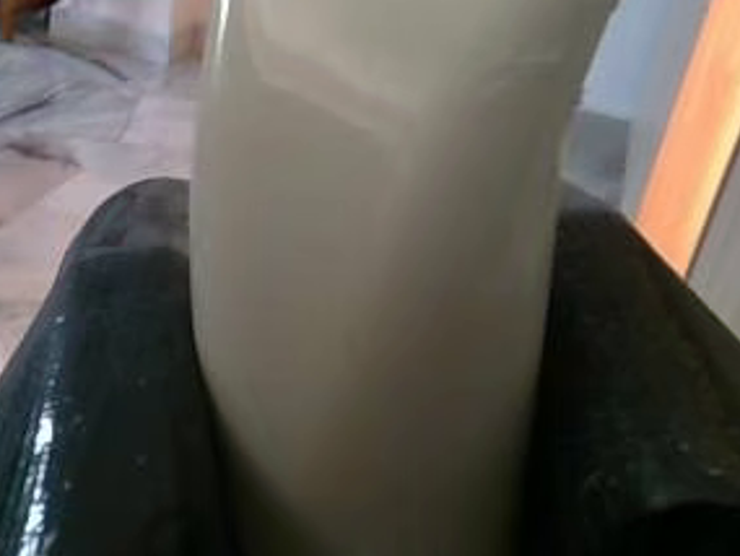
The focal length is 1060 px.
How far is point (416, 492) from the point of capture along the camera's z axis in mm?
62

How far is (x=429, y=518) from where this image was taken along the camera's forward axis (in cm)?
6.3

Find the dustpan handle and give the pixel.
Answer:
(419, 144)

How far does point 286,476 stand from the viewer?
0.204 ft

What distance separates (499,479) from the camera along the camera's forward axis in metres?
0.065

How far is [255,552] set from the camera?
0.212ft

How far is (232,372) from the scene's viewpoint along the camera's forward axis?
6.3cm
